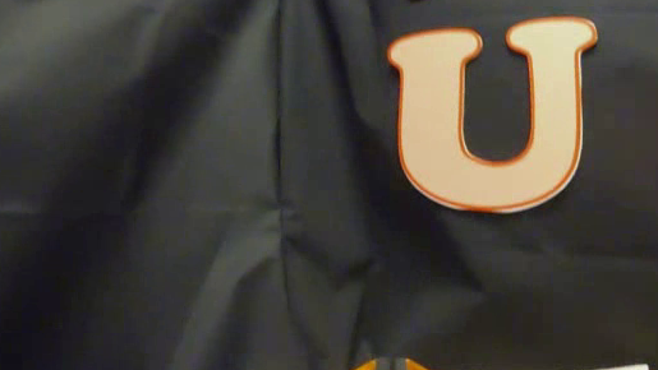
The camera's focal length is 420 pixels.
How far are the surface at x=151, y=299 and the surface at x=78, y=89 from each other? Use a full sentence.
The vector from the surface at x=151, y=299 to the surface at x=78, y=89 has a length of 0.403 m.
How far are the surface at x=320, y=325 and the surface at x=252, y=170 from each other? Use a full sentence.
The vector from the surface at x=320, y=325 to the surface at x=252, y=170 has a length of 0.377 m.
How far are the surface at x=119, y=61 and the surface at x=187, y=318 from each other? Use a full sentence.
The vector from the surface at x=119, y=61 to the surface at x=187, y=318 has a length of 0.511 m.
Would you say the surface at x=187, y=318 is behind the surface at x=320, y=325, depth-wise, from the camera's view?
no
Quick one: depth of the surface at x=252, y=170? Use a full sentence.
The z-distance from the camera to the surface at x=252, y=170 is 0.785 m.
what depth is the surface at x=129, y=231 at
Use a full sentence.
The surface at x=129, y=231 lies at roughly 0.620 m from the camera.
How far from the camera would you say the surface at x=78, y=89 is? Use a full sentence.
The camera sees the surface at x=78, y=89 at a depth of 0.544 m.
